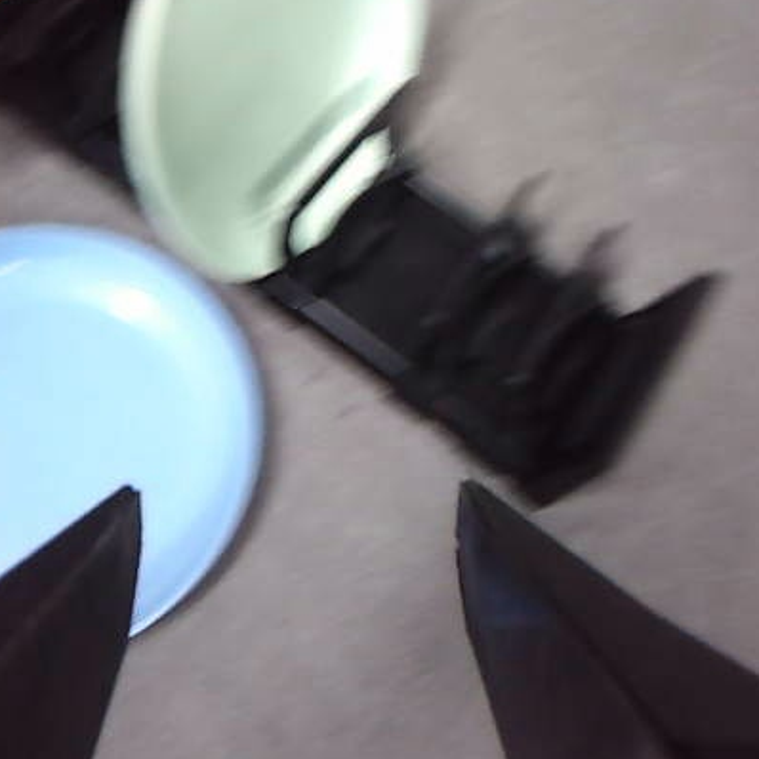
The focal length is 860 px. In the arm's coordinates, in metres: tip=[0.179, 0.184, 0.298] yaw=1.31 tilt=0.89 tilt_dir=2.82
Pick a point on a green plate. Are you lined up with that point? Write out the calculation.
Green plate: pixel (275, 27)
Where the gripper would land if it went straight down: (238, 698)
Offset right in the picture ≈ 0.001 m
Offset up in the picture ≈ 0.283 m
Picture right, in the arm's axes = (cos(yaw), sin(yaw)) = (cos(1.31), sin(1.31)) = (0.258, 0.966)
Picture up, in the arm's axes = (-sin(yaw), cos(yaw)) = (-0.966, 0.258)
Move = offset right × picture right + offset up × picture up = 0.001 × (0.258, 0.966) + 0.283 × (-0.966, 0.258) = (-0.273, 0.074) m
New position = tip + move = (0.179, 0.184) + (-0.273, 0.074) = (-0.094, 0.258) m
Distance to move = √((-0.273)² + 0.074²) = 0.283 m
Lined up (within 0.02 m)? 0.283 ≥ 0.02, so no
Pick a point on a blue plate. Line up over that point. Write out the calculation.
Blue plate: pixel (29, 370)
Where the gripper would land if it went straight down: (238, 698)
Offset right in the picture ≈ -0.107 m
Offset up in the picture ≈ 0.140 m
Picture right, in the arm's axes = (cos(yaw), sin(yaw)) = (cos(1.31), sin(1.31)) = (0.258, 0.966)
Picture up, in the arm's axes = (-sin(yaw), cos(yaw)) = (-0.966, 0.258)
Move = offset right × picture right + offset up × picture up = -0.107 × (0.258, 0.966) + 0.140 × (-0.966, 0.258) = (-0.163, -0.067) m
New position = tip + move = (0.179, 0.184) + (-0.163, -0.067) = (0.016, 0.117) m
Distance to move = √((-0.163)² + (-0.067)²) = 0.176 m
Lined up before the move (within 0.02 m)? 0.176 ≥ 0.02, so no
